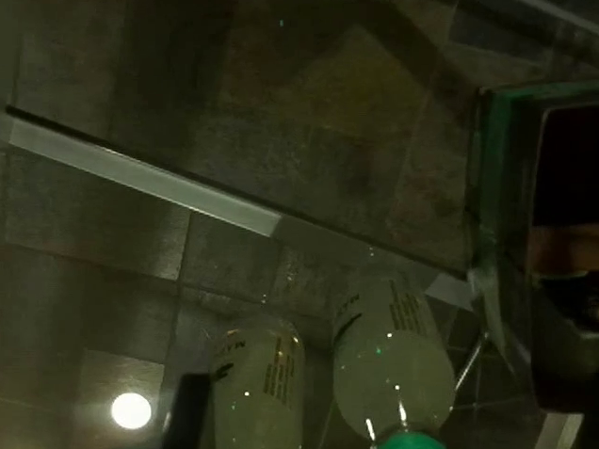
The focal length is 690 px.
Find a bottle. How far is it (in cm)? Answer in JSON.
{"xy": [392, 381], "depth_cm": 25.9}
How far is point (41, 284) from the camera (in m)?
0.40
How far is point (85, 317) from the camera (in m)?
0.41
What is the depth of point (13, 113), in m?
0.36
